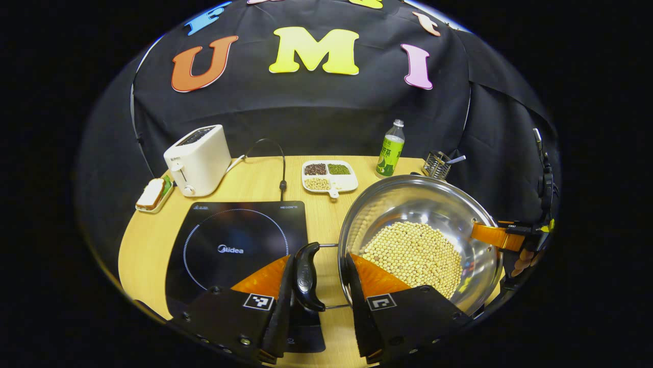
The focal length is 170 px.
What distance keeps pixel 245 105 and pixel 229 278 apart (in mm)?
631

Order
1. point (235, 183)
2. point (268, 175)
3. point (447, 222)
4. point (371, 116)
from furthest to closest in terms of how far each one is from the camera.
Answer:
1. point (371, 116)
2. point (268, 175)
3. point (235, 183)
4. point (447, 222)

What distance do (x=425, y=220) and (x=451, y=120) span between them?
0.874 metres

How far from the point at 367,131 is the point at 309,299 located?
71.6 cm

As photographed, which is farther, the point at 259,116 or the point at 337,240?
the point at 259,116

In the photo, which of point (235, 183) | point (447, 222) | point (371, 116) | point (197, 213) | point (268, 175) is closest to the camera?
point (447, 222)

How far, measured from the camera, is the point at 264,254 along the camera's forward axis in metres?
0.224

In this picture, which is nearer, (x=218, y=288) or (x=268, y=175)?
(x=218, y=288)

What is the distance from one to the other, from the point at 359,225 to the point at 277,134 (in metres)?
0.566

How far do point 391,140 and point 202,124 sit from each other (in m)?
0.714

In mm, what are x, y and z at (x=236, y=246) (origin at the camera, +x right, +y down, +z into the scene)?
(-145, 110, 225)

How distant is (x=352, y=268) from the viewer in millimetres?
111

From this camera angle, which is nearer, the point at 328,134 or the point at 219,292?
the point at 219,292

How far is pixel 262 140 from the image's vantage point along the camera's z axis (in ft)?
1.999

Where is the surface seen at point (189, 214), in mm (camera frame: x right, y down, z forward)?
(-291, 65, 256)

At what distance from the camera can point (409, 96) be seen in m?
0.571

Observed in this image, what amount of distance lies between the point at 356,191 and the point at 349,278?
349 mm

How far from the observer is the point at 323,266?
0.260 m

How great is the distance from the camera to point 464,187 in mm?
772

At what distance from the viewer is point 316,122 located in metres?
0.608

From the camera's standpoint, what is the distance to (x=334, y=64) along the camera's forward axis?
46.3 centimetres

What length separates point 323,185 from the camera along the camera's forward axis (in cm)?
43.6

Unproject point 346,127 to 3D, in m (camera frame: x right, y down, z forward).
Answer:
(0.088, -0.289, 0.640)
